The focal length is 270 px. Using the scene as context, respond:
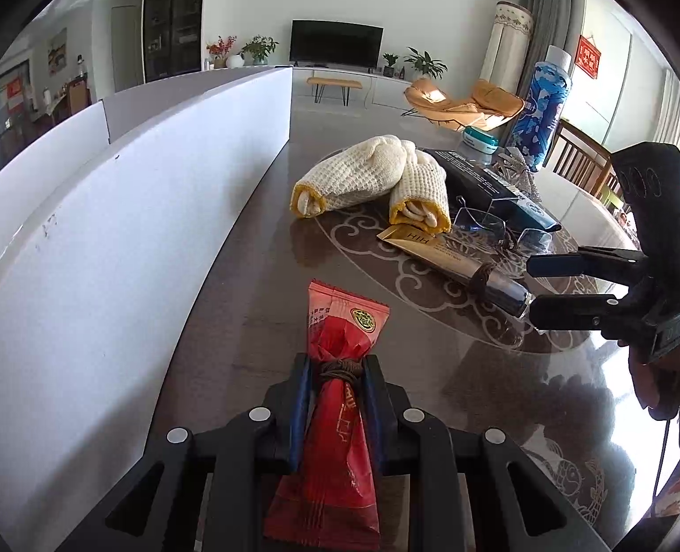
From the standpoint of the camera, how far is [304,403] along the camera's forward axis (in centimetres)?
8.9

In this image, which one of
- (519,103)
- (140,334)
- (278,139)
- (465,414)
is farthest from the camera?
(519,103)

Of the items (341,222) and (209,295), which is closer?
(209,295)

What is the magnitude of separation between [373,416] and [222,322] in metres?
0.097

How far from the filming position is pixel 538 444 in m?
0.106

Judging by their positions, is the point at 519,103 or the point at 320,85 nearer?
the point at 519,103

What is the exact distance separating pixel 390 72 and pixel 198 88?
2.799 metres

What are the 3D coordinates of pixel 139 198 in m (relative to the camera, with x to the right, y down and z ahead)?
(-0.073, -0.030, 0.077)

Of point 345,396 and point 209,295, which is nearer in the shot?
point 345,396

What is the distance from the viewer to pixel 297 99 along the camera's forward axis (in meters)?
2.302

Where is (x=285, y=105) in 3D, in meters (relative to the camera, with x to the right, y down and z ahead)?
(-0.059, -0.194, 0.261)

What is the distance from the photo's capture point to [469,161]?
0.889ft

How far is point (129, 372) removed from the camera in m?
0.080

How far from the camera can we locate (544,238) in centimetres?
22.5

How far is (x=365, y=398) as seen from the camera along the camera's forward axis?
0.096 metres

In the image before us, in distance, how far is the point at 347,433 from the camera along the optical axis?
0.290ft

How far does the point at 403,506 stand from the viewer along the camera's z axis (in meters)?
0.086

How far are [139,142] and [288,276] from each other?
0.115 meters

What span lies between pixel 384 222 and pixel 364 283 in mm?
71

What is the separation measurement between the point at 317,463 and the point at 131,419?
8.0 centimetres

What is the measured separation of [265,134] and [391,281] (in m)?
0.172

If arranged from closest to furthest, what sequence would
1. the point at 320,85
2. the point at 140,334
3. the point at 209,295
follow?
the point at 140,334, the point at 209,295, the point at 320,85

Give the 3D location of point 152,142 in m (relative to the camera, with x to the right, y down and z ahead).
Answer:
(-0.069, -0.052, 0.076)
